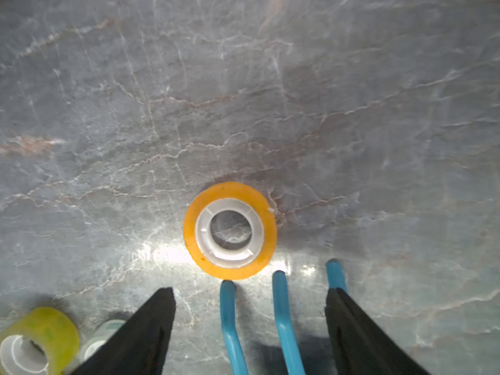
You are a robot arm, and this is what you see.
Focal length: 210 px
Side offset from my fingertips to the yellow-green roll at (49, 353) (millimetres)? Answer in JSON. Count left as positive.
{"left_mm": 128}

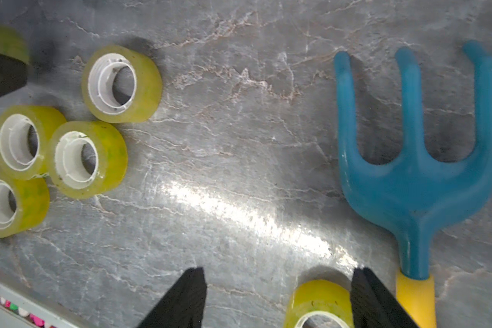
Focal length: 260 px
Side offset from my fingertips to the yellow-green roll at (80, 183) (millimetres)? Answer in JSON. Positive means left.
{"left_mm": 129}

